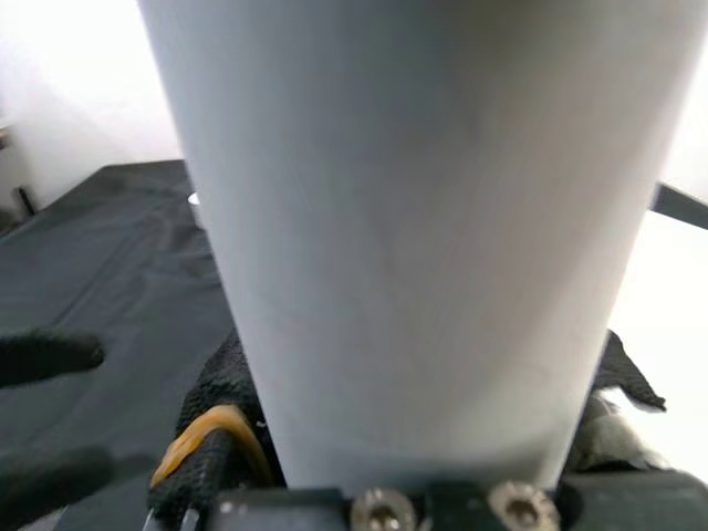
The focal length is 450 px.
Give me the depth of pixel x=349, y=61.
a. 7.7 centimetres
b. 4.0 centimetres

b

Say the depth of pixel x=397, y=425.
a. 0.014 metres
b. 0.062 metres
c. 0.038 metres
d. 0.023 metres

b

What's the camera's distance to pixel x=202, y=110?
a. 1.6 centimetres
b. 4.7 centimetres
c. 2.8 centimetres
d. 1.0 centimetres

b

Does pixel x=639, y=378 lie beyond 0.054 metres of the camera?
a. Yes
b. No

a

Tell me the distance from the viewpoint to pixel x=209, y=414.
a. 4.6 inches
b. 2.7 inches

b

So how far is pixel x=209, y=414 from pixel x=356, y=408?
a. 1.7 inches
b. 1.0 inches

b

